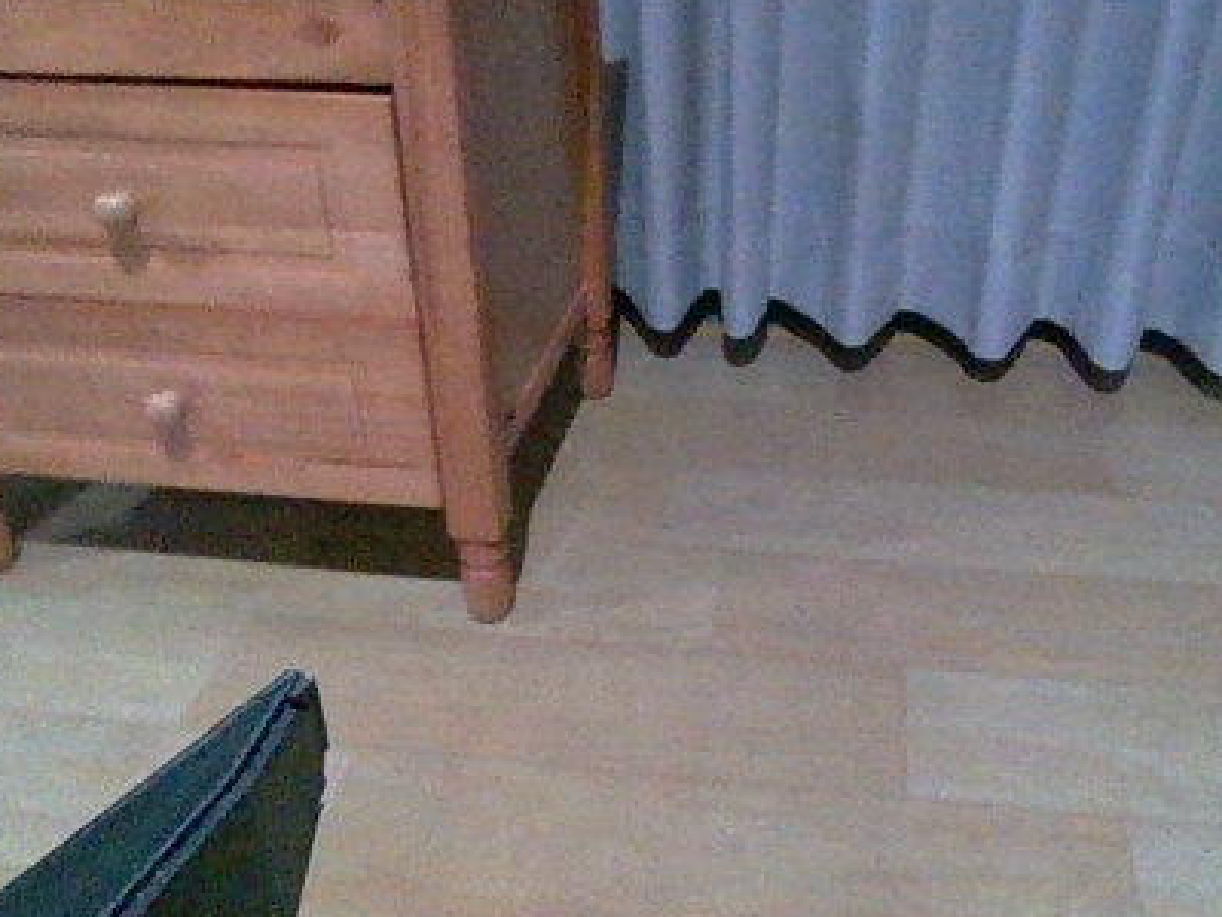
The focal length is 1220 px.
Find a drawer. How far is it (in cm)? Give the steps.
Pixel: (117, 191)
Edge pixels: (113, 297), (121, 86)
Size in pixels = sqrt((121 - 113)^2 + (297 - 86)^2) = 211 px
Actual size ≈ 14.0 cm
Distance from the camera = focal length * actual size / size in pixels = 1220 * 14.0 / 211 = 80.9 cm
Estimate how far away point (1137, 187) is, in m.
1.117
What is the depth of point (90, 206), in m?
0.776
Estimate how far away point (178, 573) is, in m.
0.988
